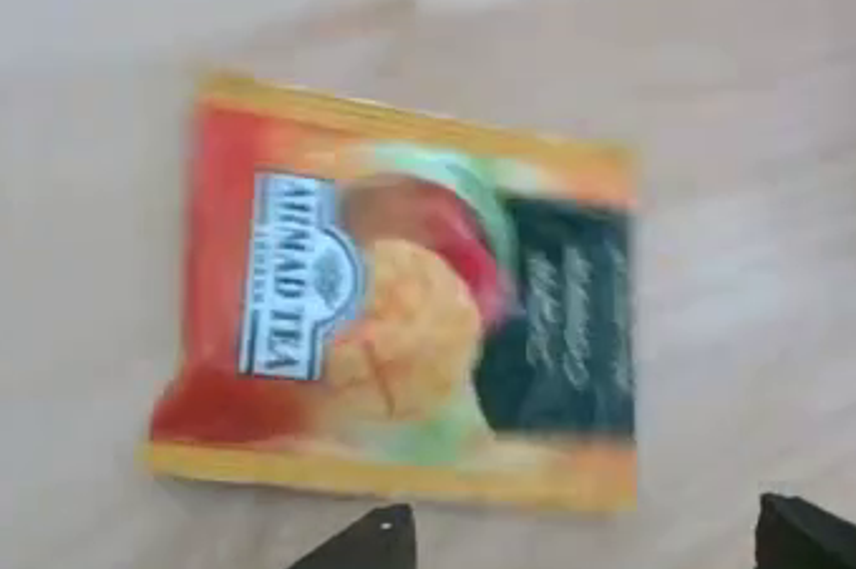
### Which vertical adjustment, up or down in the camera picture, aims the jaws straight at the mango tea sachet near <401, 295>?
up

### In which lateral direction, left or right, does the mango tea sachet near <401, 295> sit relative to the gripper?
left

### How much approach distance remains between the fingertips and the mango tea sachet near <401, 295>?
2.7 cm

